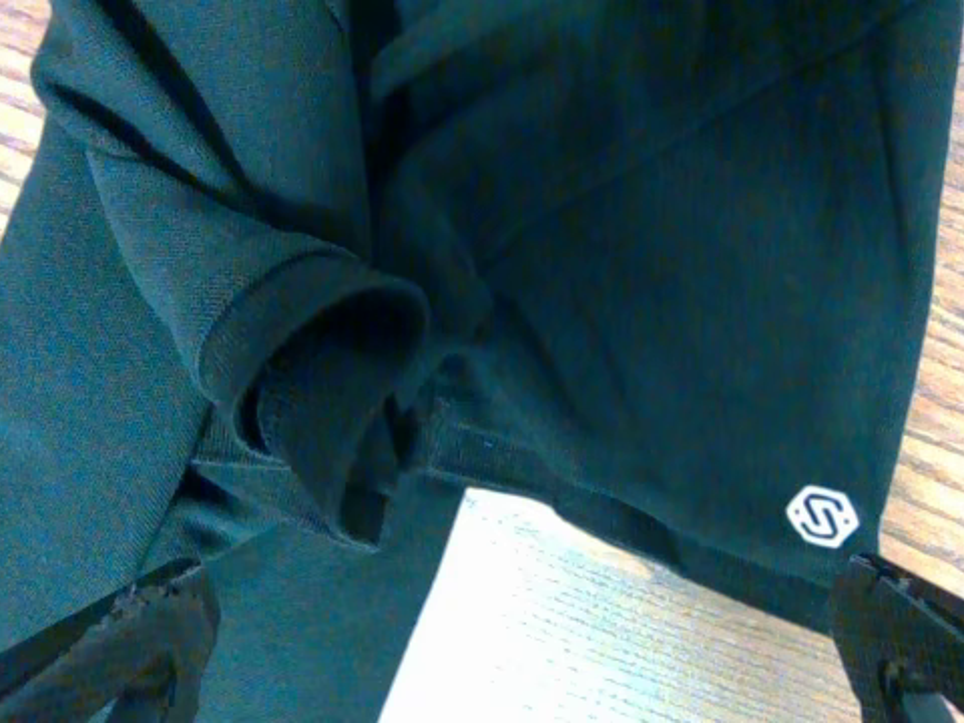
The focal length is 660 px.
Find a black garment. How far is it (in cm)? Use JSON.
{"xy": [493, 244], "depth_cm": 17.6}
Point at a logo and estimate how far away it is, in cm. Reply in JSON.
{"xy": [818, 511], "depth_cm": 18.9}
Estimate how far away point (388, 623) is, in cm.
19.7
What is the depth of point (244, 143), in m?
0.145
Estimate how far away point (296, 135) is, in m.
0.144
